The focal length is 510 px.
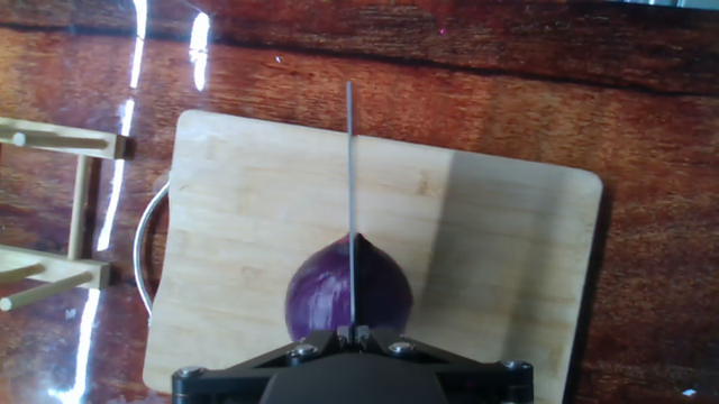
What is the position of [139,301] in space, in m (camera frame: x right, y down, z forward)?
(-0.193, 0.090, 0.440)

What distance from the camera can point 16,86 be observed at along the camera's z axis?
444 mm

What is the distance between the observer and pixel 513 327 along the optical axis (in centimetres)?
39.3

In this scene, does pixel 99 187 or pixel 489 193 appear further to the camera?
pixel 99 187

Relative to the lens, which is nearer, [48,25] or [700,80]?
[700,80]

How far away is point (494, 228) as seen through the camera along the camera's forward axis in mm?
390

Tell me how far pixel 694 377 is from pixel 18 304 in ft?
1.65

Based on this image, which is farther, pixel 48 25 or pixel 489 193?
pixel 48 25

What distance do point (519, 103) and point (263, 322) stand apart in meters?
0.27

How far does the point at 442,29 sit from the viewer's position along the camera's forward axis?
1.330 feet

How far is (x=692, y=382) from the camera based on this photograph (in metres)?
0.40

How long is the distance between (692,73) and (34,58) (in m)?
0.54

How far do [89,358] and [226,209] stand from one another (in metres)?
0.19

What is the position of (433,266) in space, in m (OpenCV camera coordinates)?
(0.055, 0.054, 0.396)

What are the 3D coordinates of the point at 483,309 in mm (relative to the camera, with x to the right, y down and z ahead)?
(94, 87, 394)

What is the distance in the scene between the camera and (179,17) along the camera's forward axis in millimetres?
426

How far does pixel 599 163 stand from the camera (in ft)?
1.30

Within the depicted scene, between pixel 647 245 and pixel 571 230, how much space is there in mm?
66

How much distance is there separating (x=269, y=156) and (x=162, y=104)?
0.11 m

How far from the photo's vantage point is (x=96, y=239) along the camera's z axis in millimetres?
442

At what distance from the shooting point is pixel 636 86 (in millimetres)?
393
